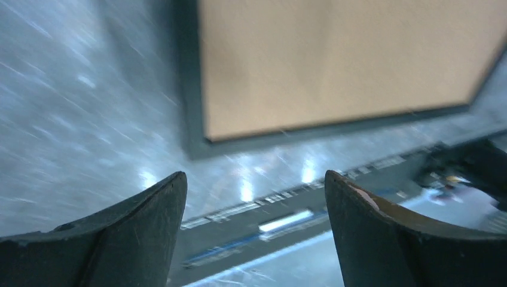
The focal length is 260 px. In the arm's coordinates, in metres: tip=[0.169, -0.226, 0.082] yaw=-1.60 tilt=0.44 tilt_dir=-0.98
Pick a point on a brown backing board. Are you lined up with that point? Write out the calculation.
Brown backing board: pixel (312, 63)
Where the gripper would land: (220, 115)
Error right in the picture ≈ 0.079 m
Error up in the picture ≈ 0.032 m
Picture right, in the arm's axes = (cos(yaw), sin(yaw)) = (cos(-1.60), sin(-1.60)) = (-0.029, -1.000)
Picture up, in the arm's axes = (-sin(yaw), cos(yaw)) = (1.000, -0.029)
Move = error right × picture right + error up × picture up = 0.079 × (-0.029, -1.000) + 0.032 × (1.000, -0.029) = (0.030, -0.080) m
Target = tip + move = (0.169, -0.226) + (0.030, -0.080) = (0.199, -0.306) m
Distance to move = √(0.030² + (-0.080)²) = 0.085 m
Lined up (within 0.02 m)? 0.085 ≥ 0.02, so no
